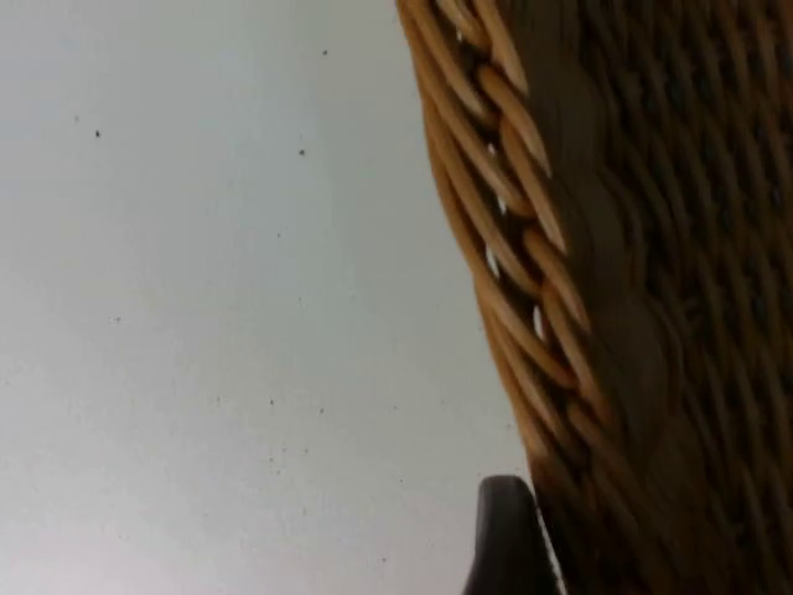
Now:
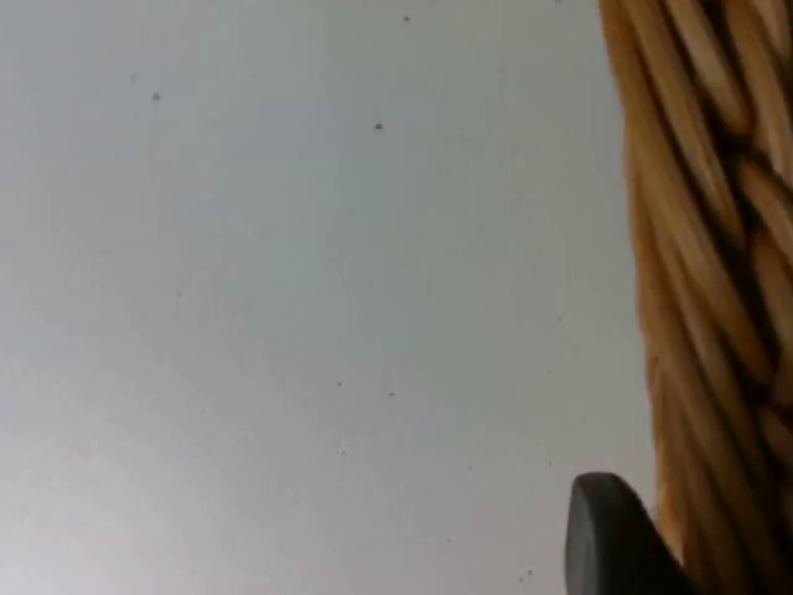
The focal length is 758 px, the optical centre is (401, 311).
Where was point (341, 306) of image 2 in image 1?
[268, 321]
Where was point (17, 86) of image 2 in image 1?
out of view
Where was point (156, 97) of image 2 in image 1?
[89, 129]
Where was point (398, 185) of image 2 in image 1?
[316, 203]
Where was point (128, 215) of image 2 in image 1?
[65, 241]
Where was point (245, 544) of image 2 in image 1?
[185, 556]
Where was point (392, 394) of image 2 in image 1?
[319, 404]
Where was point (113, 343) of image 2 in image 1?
[55, 364]
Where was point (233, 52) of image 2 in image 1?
[158, 85]
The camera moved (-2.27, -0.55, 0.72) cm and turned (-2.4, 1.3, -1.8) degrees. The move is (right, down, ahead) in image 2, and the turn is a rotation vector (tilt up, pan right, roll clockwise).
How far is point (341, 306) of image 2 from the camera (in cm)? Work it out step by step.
In image 1: (268, 321)
Lens distortion: small
Corrected for the turn = (268, 321) rotated by (2.4, -1.3, 1.8) degrees = (250, 285)
Parallax in x = 250 − 341 = -91 px
Pixels from centre = 250 − 401 = -151 px
Depth = (focal length × move right − pixels from centre × move ahead) ÷ parallax = (758 × (-2.27) − (-151) × 0.72) ÷ (-91) = (-1720.66 − (-108.72)) ÷ (-91) = -1611.94 ÷ (-91) = 17.7 cm
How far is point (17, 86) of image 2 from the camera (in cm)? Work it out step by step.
In image 1: out of view, so can't triangulate
Estimated depth ≈ 18.2 cm
